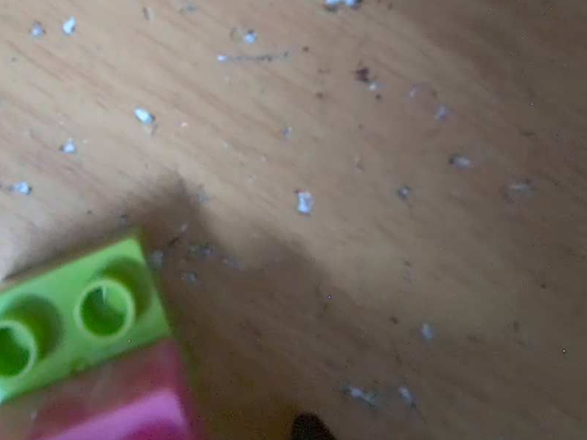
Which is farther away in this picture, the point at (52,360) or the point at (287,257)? It's the point at (287,257).
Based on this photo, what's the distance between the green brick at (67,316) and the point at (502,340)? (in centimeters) They're about 8.4cm apart.
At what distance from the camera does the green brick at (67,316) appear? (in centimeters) About 7.8cm.
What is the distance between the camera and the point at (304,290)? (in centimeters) I'd estimate 10.5cm.
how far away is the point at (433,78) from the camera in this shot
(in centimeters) It's 10.8cm away.
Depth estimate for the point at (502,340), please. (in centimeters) Looks like 11.5cm.
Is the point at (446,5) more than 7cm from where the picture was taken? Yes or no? Yes.
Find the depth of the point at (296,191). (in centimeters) Roughly 10.3cm from the viewpoint.
